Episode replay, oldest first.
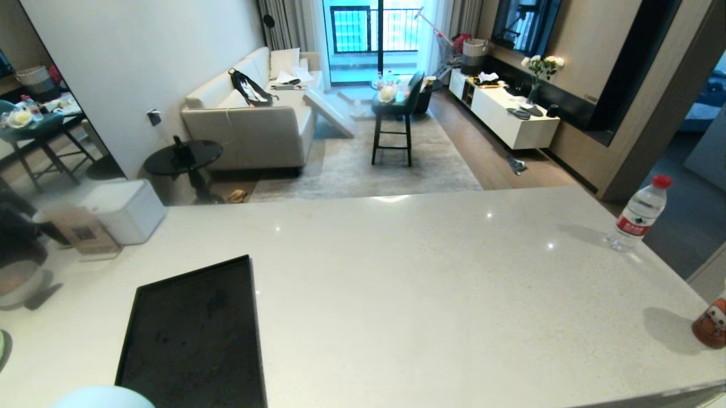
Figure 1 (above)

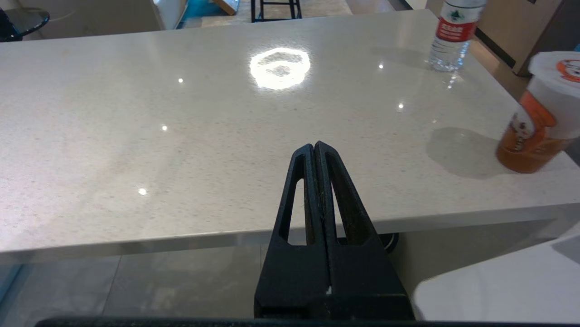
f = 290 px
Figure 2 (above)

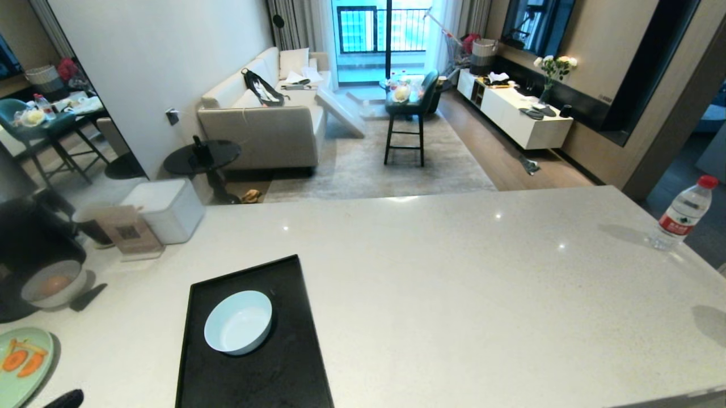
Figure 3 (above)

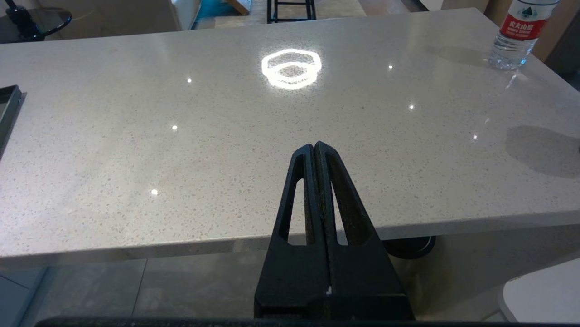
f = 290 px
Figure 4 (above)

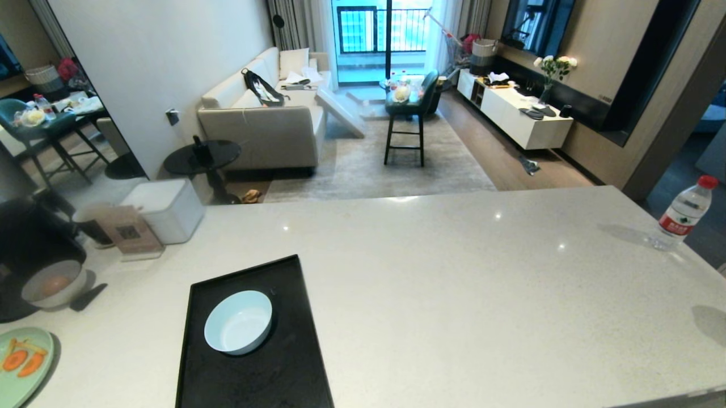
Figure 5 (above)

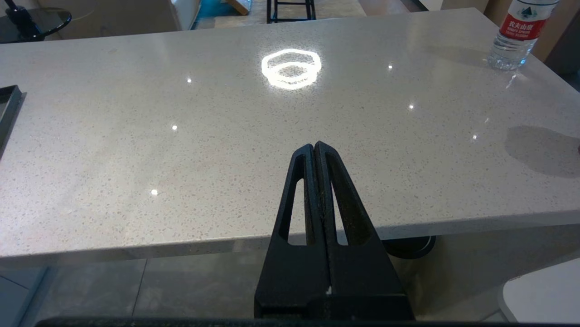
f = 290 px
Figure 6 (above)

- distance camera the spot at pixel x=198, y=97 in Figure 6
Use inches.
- 21.1 inches
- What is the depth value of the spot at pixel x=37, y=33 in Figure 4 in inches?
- 56.7 inches
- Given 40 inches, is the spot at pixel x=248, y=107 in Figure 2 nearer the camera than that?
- yes
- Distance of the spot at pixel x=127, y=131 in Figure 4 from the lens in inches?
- 18.9 inches
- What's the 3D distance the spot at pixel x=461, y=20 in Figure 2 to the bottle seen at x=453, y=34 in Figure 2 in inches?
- 0.9 inches
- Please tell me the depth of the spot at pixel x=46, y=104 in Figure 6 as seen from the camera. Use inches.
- 21.3 inches
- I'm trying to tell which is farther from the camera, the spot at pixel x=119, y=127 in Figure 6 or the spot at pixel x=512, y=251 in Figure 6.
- the spot at pixel x=512, y=251 in Figure 6
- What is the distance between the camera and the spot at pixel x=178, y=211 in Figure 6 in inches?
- 14.7 inches
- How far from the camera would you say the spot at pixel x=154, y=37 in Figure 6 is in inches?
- 28.0 inches
